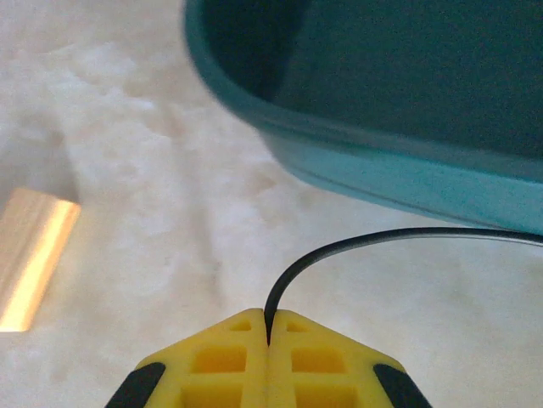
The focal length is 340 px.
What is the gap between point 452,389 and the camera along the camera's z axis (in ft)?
0.351

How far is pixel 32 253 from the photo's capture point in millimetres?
143

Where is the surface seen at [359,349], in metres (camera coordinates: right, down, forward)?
(0.020, 0.030, 0.070)

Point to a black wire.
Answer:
(364,240)

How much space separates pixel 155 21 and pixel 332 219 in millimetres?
159

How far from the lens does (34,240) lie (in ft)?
0.475

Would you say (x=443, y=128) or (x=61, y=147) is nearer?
(x=443, y=128)

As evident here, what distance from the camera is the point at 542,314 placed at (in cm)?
10.9

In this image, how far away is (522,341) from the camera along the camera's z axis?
10.7 centimetres

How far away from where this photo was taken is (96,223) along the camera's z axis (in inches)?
6.17

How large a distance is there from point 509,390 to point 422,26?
0.485 feet

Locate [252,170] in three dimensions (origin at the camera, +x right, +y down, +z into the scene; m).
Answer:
(-0.006, -0.016, 0.149)

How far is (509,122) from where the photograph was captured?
12.9 centimetres

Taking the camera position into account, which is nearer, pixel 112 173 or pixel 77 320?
pixel 77 320

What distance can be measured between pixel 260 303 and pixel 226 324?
0.158 ft

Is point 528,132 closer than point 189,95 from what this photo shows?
Yes

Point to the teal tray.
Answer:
(407, 170)

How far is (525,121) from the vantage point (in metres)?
0.128

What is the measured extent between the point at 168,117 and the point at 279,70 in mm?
62
